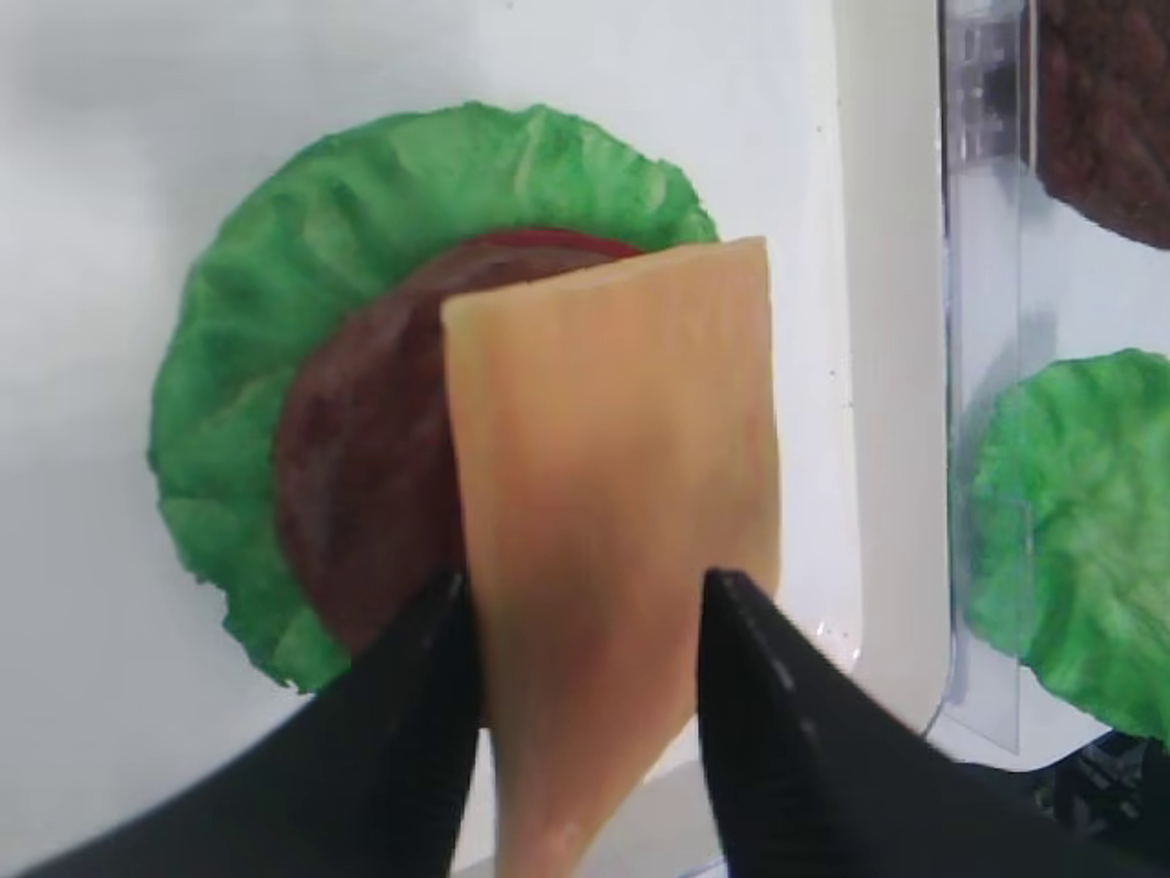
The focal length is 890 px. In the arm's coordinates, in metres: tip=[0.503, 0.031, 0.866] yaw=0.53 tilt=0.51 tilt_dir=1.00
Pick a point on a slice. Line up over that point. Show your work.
Slice: pixel (611, 385)
Where the gripper would land: (586, 600)
Offset right in the image ≈ 0.006 m
Offset up in the image ≈ 0.029 m
Image right, in the arm's axes = (cos(yaw), sin(yaw)) = (cos(0.53), sin(0.53)) = (0.863, 0.506)
Image up, in the arm's axes = (-sin(yaw), cos(yaw)) = (-0.506, 0.863)
Move = offset right × image right + offset up × image up = 0.006 × (0.863, 0.506) + 0.029 × (-0.506, 0.863) = (-0.009, 0.028) m
Target = tip + move = (0.503, 0.031) + (-0.009, 0.028) = (0.494, 0.059) m
Distance to move = √((-0.009)² + 0.028²) = 0.029 m
Lined up before the move (within 0.02 m)? 0.029 ≥ 0.02, so no
